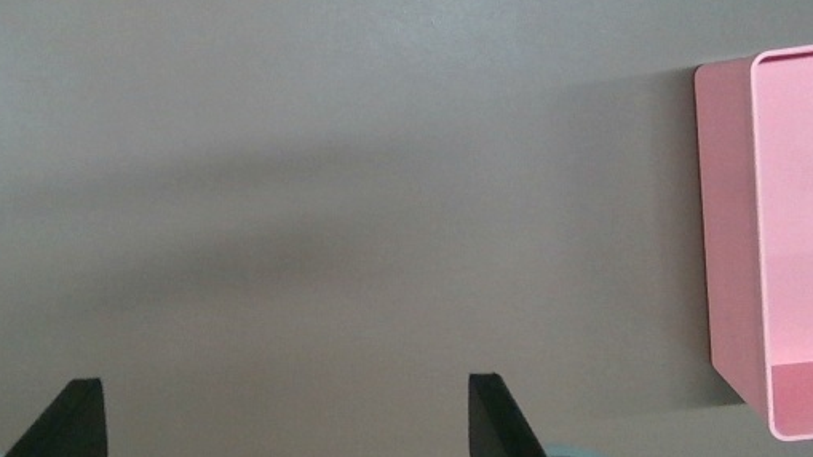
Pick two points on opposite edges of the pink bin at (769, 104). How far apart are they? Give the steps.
True size ≈ 31.9 cm
Opposite edges: (766, 53), (766, 419)
Apparent size = 419 - 53 = 366 px
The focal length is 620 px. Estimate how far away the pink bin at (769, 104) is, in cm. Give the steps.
Distance from the camera = focal length · true size / apparent size = 620 · 31.9 / 366 = 54.0 cm
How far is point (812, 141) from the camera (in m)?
0.569
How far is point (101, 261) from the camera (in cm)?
62.6
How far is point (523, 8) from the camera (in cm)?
57.0
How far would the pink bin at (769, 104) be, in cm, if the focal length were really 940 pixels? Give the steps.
Distance from the camera = focal length · true size / apparent size = 940 · 31.9 / 366 = 81.9 cm
